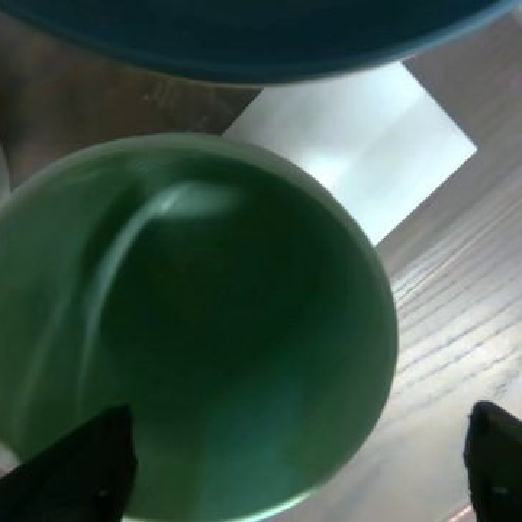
Query: Say how far the tool tip is from the white label at (x=360, y=123). I need it in inches. Format: JSON
Result: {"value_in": 4.7}
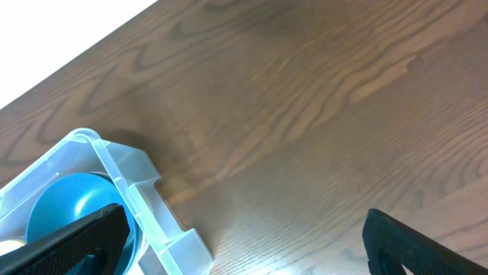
Query: Say how far the tool tip is from the blue bowl at (x=69, y=206). I need it in inches. Format: JSON
Result: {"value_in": 16.2}
